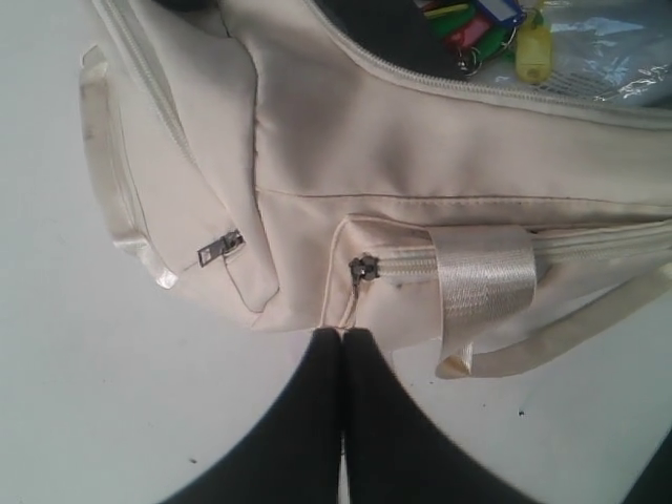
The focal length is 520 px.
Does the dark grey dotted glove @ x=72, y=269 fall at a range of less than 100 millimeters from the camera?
I don't see a dark grey dotted glove.
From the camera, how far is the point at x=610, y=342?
Depth: 352 millimeters.
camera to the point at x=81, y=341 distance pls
It's roughly 359 millimeters from the lens.
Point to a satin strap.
x=483, y=279
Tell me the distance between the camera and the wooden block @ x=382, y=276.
No wooden block in view, so I can't say.
